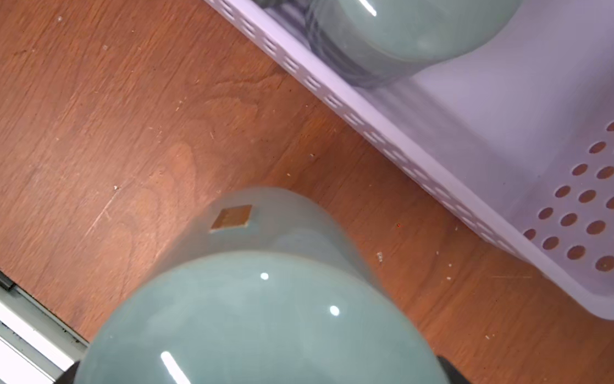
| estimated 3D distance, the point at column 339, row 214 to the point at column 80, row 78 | 18.0 centimeters |
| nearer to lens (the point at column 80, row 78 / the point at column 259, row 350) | the point at column 259, row 350 |
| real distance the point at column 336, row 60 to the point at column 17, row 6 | 19.6 centimeters |
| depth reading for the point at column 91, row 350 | 7.4 centimeters |
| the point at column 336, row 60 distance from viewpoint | 19.4 centimeters |
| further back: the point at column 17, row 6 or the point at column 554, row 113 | the point at column 554, row 113 |
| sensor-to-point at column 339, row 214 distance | 24.0 centimeters |
